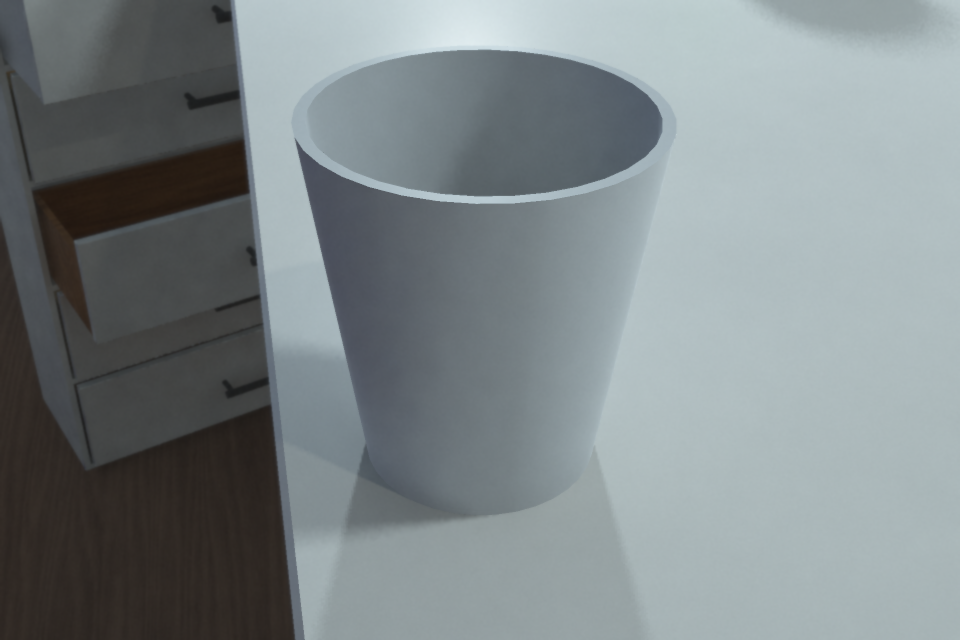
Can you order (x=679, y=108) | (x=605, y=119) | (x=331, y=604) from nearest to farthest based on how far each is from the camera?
(x=331, y=604), (x=605, y=119), (x=679, y=108)

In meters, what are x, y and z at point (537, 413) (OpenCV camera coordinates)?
(0.013, 0.021, 0.269)

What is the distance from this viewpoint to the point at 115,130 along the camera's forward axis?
142.1 centimetres

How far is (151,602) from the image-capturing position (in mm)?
1441

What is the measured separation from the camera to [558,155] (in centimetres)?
30.1

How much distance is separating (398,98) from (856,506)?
0.490ft

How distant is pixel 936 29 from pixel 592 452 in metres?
0.37

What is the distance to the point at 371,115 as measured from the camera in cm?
29.0

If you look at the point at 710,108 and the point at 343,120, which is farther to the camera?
the point at 710,108

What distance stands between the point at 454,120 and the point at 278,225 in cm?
12.3

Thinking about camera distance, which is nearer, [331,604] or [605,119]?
[331,604]

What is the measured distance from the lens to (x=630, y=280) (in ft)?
0.87

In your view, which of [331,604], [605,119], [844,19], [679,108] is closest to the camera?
[331,604]

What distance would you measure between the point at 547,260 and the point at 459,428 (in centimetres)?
5.0

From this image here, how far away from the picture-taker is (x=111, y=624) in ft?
4.63

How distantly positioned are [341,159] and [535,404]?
74mm

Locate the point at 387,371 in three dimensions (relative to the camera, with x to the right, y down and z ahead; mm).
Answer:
(-20, 11, 267)

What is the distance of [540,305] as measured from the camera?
9.73 inches

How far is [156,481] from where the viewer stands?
1623 millimetres

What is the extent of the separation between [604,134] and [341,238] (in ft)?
0.25

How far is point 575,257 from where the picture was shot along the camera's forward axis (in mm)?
242

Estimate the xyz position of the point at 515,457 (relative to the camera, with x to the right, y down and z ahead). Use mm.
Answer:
(8, 32, 276)

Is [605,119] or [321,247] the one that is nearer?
[321,247]
